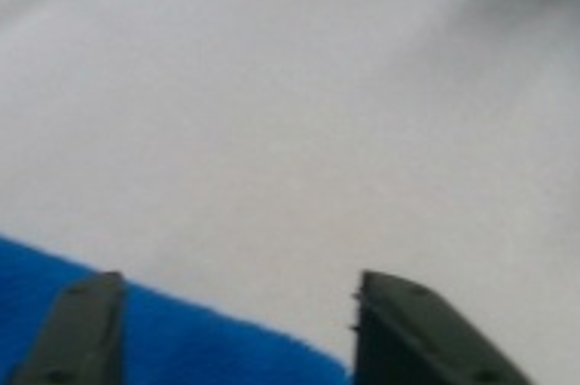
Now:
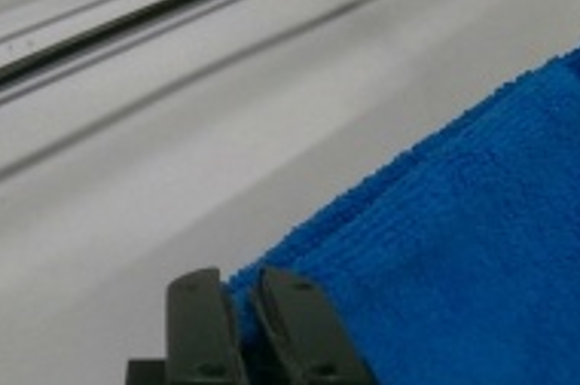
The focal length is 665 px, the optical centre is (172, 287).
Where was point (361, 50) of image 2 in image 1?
[43, 7]
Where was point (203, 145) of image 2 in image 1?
out of view
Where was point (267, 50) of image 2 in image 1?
out of view
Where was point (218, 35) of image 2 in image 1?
out of view
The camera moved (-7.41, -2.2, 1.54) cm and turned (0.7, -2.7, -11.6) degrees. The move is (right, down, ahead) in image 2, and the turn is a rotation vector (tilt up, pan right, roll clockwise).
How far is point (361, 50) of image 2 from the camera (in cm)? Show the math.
Same point in image 1: (43, 7)
Lens distortion: small
With the camera's turn undone = (43, 7) rotated by (-0.7, 2.7, 11.6) degrees = (133, 1)
Shift in x = 133 - 361 = -228 px
Pixels from centre = 133 - 172 = -39 px
Depth = (focal length * move right - pixels from centre * move ahead) / shift = (665 * (-7.41) - (-39) * 1.54) / (-228) = (-4927.65 - (-60.06)) / (-228) = -4867.59 / (-228) = 21.3 cm
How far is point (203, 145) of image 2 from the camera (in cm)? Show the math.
Same point in image 1: out of view, so can't triangulate
Depth by eye ≈ 17.8 cm
